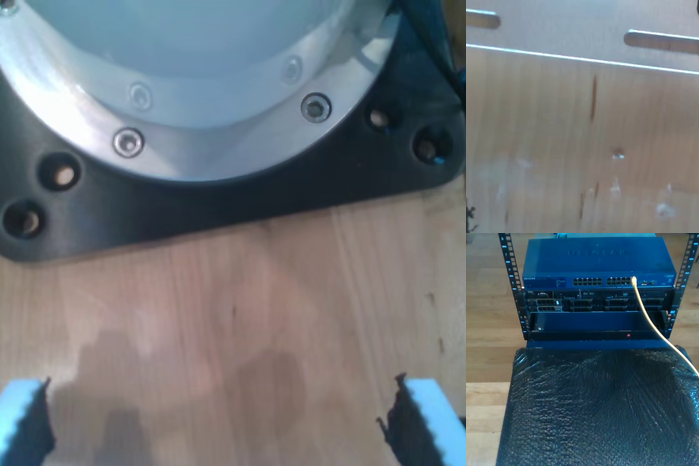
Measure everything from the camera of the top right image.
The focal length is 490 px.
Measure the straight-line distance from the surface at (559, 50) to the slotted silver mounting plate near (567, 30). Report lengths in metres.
Around 0.008m
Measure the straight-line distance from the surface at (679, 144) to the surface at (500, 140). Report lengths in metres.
Around 0.067m
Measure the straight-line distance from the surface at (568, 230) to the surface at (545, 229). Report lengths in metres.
Around 0.009m
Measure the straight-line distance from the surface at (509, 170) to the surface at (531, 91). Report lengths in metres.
Around 0.031m
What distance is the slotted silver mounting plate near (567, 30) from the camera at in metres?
Around 0.178m
